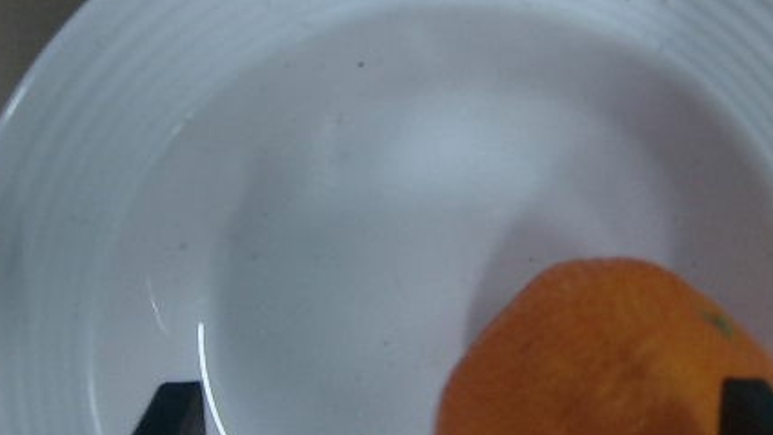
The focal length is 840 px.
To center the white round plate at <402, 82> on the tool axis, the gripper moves 9 millimetres left and 57 millimetres up.
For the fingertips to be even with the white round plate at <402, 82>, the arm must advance 42 millimetres.
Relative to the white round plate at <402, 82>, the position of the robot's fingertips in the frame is lower.
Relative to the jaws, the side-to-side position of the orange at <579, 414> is 25 millimetres right.
